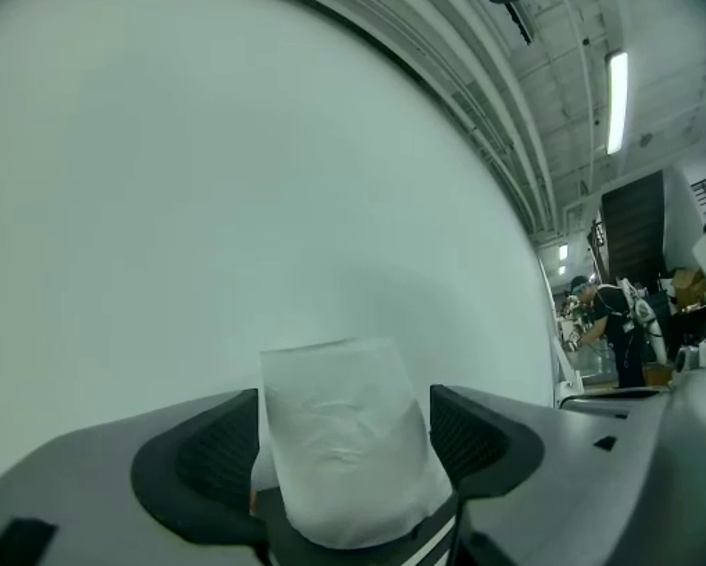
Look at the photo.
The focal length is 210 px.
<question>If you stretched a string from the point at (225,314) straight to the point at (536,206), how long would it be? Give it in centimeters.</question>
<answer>about 340.6 cm</answer>
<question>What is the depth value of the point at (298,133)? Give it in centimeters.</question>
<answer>about 22.2 cm</answer>
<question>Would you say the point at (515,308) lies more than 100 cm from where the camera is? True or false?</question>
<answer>false</answer>
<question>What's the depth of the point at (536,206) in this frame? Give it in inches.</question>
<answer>about 85.8 in</answer>
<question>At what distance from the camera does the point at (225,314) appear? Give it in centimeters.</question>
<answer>about 13.3 cm</answer>
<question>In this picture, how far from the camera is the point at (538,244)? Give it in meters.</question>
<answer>about 3.428 m</answer>
